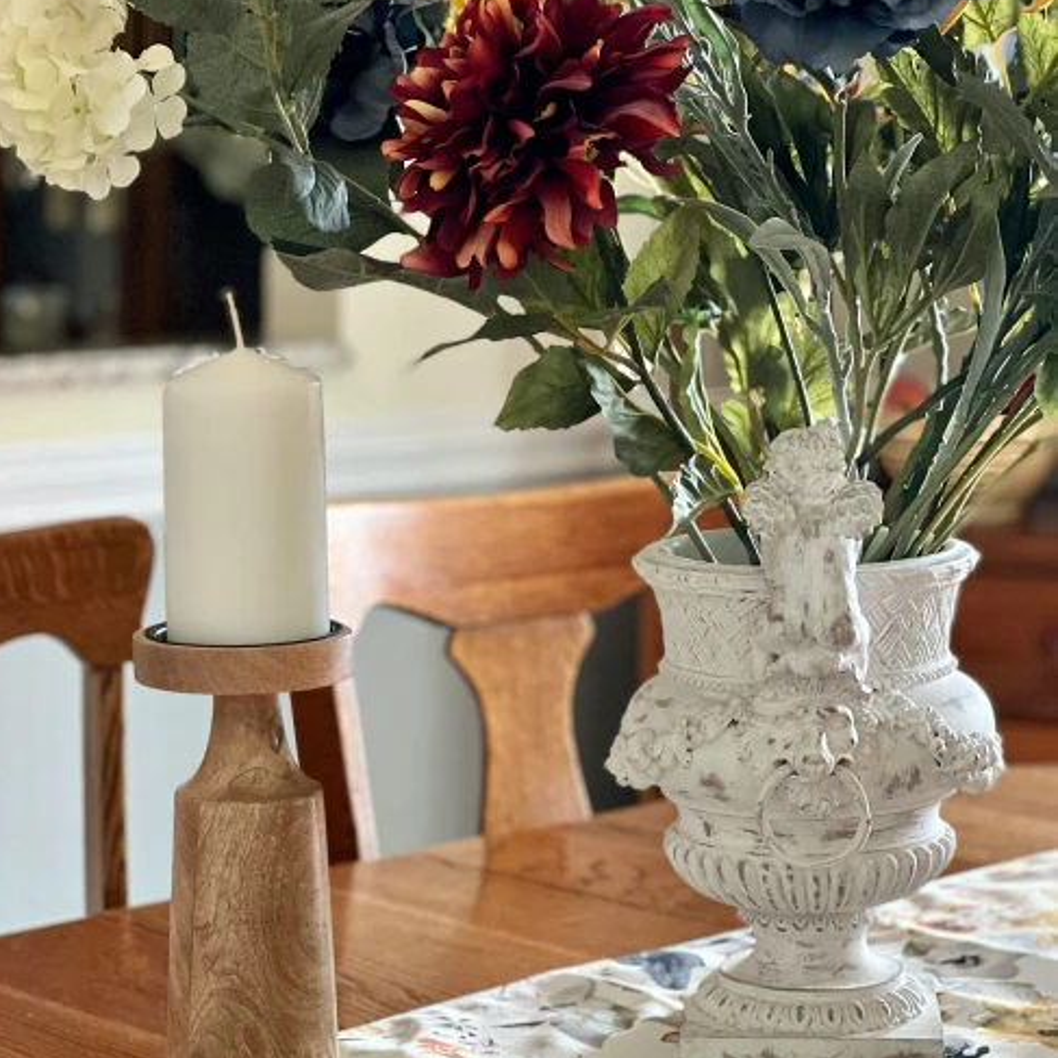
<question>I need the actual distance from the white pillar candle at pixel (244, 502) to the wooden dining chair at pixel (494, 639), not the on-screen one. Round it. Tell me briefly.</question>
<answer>It comes to 1.2 m.</answer>
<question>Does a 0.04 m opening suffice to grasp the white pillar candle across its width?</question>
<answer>No.</answer>
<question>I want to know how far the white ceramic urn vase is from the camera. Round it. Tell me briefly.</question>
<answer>Looks like 2.0 m.</answer>
